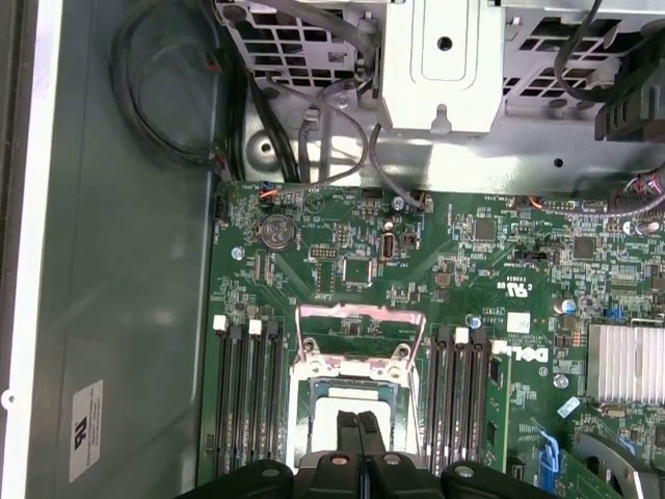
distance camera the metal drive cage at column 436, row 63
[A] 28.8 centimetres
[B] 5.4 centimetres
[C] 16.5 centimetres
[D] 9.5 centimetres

[C]

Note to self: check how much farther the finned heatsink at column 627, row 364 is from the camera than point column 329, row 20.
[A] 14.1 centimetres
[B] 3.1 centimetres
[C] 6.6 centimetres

[C]

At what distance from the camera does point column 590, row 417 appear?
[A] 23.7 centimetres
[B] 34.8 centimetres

[A]

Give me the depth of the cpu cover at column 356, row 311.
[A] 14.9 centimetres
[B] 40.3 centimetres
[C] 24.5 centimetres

[C]

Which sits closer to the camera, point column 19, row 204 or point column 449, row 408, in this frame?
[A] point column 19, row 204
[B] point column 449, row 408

[A]

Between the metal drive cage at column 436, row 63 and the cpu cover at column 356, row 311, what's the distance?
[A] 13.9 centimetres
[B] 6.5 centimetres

[A]

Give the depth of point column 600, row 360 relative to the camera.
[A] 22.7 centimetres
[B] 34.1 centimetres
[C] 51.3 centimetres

[A]

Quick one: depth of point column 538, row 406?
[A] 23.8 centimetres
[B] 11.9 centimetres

[A]

